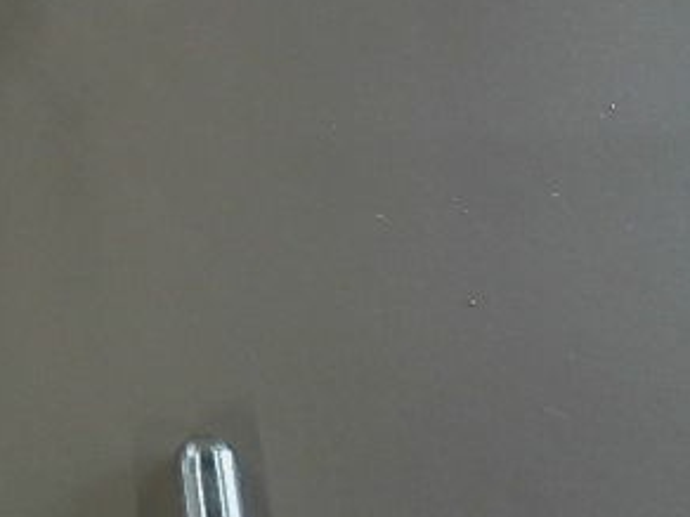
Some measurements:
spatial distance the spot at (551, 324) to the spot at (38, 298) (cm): 20.5
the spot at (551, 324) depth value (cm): 46.0
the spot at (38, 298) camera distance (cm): 41.3
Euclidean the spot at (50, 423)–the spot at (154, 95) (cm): 13.8
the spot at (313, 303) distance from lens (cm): 43.9
